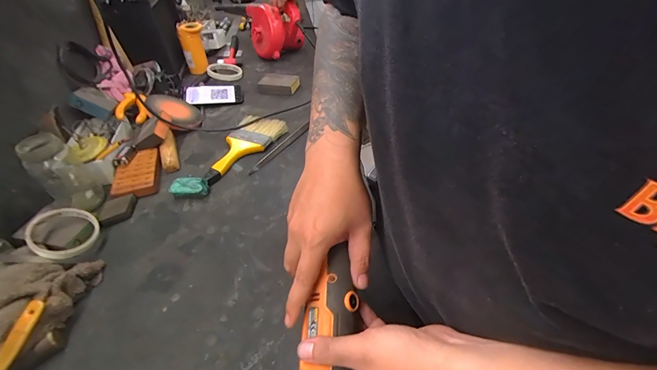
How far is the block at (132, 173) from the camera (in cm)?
60.1
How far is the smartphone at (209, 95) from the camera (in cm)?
82.4
